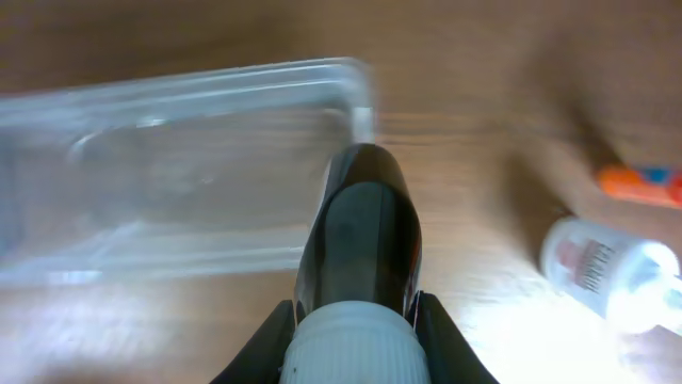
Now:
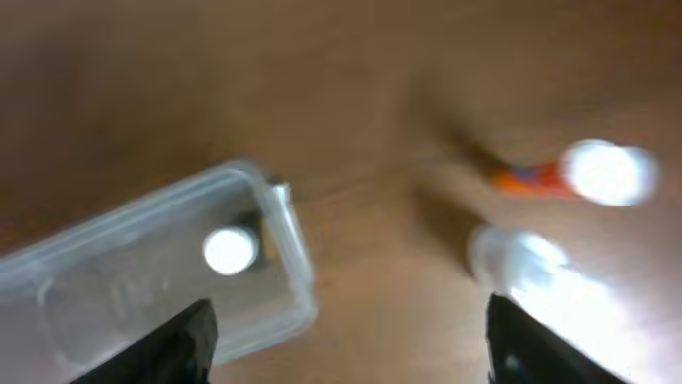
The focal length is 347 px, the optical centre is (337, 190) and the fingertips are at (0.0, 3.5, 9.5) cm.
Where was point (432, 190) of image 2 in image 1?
[527, 163]
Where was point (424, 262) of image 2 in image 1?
[492, 239]
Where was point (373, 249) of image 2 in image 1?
[443, 206]
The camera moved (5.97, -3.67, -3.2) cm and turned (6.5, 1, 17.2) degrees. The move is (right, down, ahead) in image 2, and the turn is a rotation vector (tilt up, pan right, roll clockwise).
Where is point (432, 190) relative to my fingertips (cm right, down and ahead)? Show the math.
Same point in image 1: (527, 163)
Lens distortion: small
Corrected for the turn = (527, 163) rotated by (-6.5, -1, -17.2) degrees = (507, 149)
Shift in x = 507 − 432 = 75 px
Pixels from centre = 507 − 337 = 170 px
Depth = (focal length × move right − pixels from centre × move ahead) / shift = (347 × 5.97 − 170 × (-3.2)) / 75 = (2071.59 − (-544)) / 75 = 2615.59 / 75 = 34.9 cm
Right of the camera = (x − centre x) × depth / focal length = (432 − 337) × 34.9 / 347 = 9.6 cm
Down from the camera = (y − centre y) × depth / focal length = (190 − 190) × 34.9 / 347 = 0.0 cm
Offset = (right, down, depth) − fingertips = (9.6, 0.0, 34.9) − (0.0, 3.5, 9.5) = (9.6, -3.5, 25.4) cm
Is that point where the fingertips would close? no
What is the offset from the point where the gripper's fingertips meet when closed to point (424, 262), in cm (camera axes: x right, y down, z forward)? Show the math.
Same point in image 1: (492, 239)
Lens distortion: small
Corrected for the turn = (492, 239) rotated by (-6.5, -1, -17.2) degrees = (501, 231)
Shift in x = 501 − 424 = 77 px
Pixels from centre = 501 − 337 = 164 px
Depth = (focal length × move right − pixels from centre × move ahead) / shift = (347 × 5.97 − 164 × (-3.2)) / 77 = (2071.59 − (-524.8)) / 77 = 2596.39 / 77 = 33.7 cm
Right of the camera = (x − centre x) × depth / focal length = (424 − 337) × 33.7 / 347 = 8.4 cm
Down from the camera = (y − centre y) × depth / focal length = (262 − 190) × 33.7 / 347 = 7.0 cm
Offset = (right, down, depth) − fingertips = (8.4, 7.0, 33.7) − (0.0, 3.5, 9.5) = (8.4, 3.5, 24.2) cm
Is that point where the fingertips would close? no
